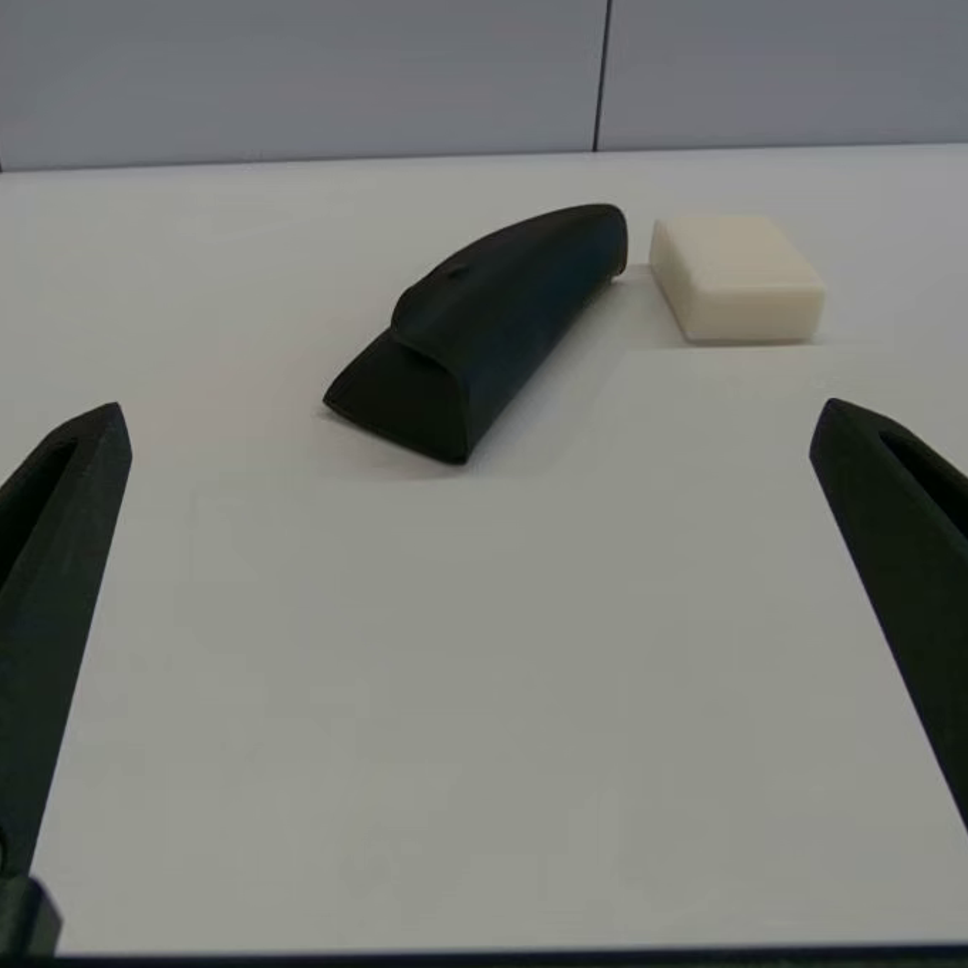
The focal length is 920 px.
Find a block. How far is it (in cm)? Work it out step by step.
Position in the image: (732, 273)
Edges: (655, 278), (819, 278)
Apparent span = 819 - 655 = 164 px
Real span ~ 7.3 cm
Distance = focal length * real span / apparent span = 920 * 7.3 / 164 = 41.0 cm
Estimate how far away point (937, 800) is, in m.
0.233
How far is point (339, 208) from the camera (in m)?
0.548
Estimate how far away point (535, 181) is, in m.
0.576
